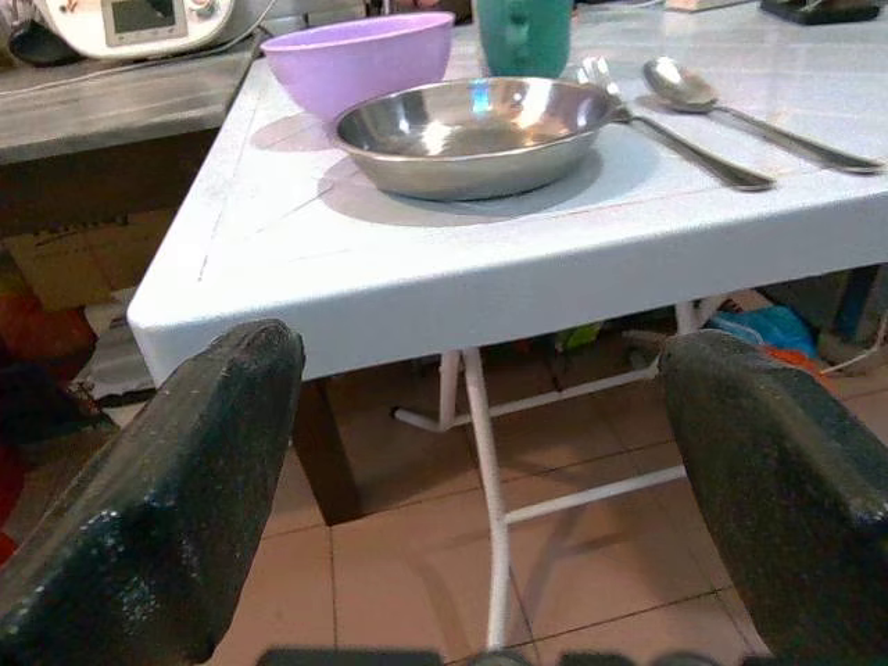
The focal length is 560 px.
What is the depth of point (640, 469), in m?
0.99
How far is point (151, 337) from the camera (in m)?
0.22
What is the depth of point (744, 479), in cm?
7.5
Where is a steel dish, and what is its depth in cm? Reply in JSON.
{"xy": [472, 132], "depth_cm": 35.6}
